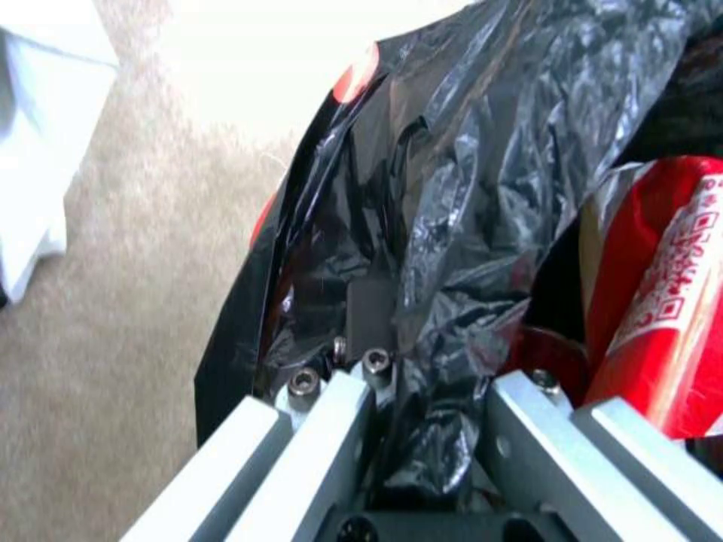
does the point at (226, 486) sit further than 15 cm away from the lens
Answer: no
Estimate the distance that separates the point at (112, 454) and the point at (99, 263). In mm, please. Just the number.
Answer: 181
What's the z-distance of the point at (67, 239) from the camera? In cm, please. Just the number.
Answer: 44.1
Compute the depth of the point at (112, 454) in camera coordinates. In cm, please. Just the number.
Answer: 37.2
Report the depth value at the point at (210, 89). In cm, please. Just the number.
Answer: 67.6
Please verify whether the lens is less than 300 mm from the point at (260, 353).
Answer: yes
